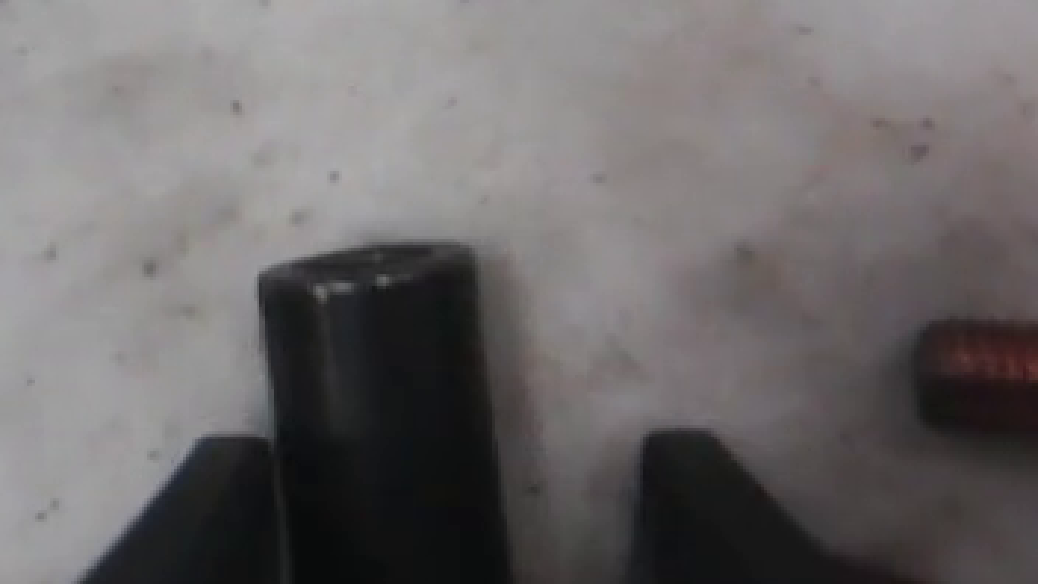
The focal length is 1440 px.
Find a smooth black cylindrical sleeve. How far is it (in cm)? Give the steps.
Pixel: (373, 331)
Edges: (284, 490), (498, 465)
Span in the image = √((498 - 284)² + (490 - 465)²) = 215 px
True span ≈ 1.7 cm
Depth = focal length · true span / span in the image = 1440 · 1.7 / 215 = 11.4 cm
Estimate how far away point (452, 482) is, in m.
0.111
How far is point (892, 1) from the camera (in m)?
0.117
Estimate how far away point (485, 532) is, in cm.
11.2
